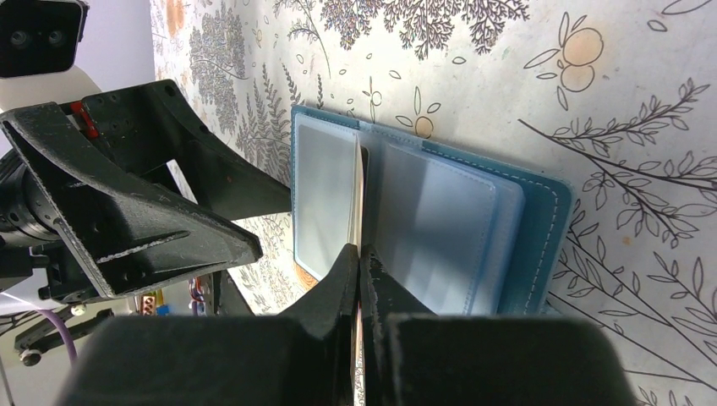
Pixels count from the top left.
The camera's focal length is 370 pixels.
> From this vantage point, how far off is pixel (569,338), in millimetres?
About 32 millimetres.
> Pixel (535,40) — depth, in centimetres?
Depth: 10.7 centimetres.
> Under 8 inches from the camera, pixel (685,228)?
yes
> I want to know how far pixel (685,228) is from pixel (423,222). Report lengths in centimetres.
The distance is about 7.4 centimetres.
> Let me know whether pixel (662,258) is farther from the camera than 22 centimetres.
no
